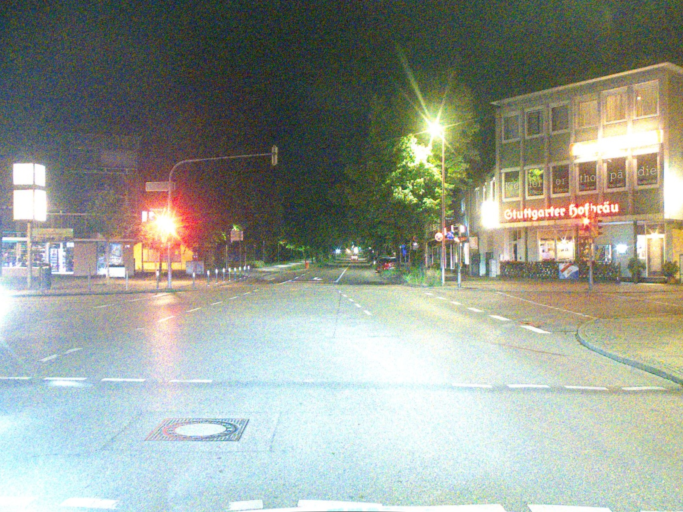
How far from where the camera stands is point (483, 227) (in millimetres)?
47810

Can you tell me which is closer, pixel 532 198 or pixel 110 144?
pixel 532 198

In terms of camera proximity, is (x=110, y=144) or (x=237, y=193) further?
(x=237, y=193)

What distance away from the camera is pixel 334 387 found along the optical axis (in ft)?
26.4

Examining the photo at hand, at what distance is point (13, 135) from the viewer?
42.6 meters

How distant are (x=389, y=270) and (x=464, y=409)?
166 ft

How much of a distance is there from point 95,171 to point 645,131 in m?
38.0

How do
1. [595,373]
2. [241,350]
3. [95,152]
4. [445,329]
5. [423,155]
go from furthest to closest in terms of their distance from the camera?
[95,152] → [423,155] → [445,329] → [241,350] → [595,373]

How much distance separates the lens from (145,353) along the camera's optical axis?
10.6 meters

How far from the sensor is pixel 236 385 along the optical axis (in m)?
8.03

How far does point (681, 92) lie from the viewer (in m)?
34.2

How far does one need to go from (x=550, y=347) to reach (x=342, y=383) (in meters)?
5.14

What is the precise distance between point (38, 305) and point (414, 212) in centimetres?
2303

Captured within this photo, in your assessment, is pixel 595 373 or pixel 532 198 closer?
pixel 595 373

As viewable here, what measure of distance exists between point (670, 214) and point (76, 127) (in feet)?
142

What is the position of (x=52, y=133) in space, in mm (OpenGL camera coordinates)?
(-21841, 8839, -52075)

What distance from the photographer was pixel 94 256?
172 ft

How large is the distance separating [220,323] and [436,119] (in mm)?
27690

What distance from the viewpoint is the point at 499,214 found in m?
40.6

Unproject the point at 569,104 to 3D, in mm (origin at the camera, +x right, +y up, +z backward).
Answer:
(12388, 7820, -37295)

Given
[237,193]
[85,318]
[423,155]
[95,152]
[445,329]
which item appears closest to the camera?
[445,329]

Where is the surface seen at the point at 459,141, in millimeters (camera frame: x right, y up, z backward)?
(6834, 6303, -39815)

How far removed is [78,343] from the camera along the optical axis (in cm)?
1196
